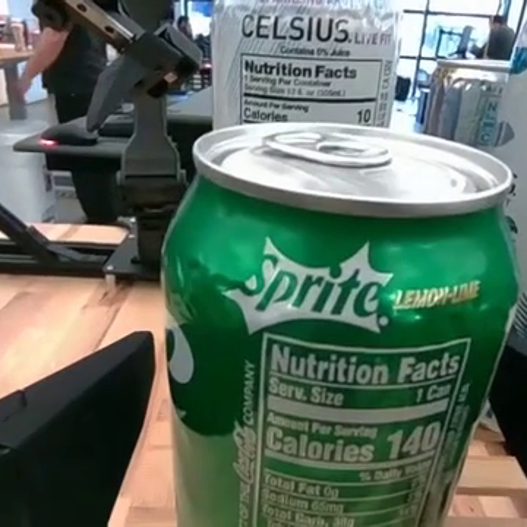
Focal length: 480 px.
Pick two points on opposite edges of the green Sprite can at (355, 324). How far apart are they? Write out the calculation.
True span ~ 5.7 cm
Edges: (169, 324), (510, 324)
Span in the image = 510 - 169 = 341 px
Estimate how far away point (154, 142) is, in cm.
56.8
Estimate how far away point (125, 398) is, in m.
0.09
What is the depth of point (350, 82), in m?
0.12
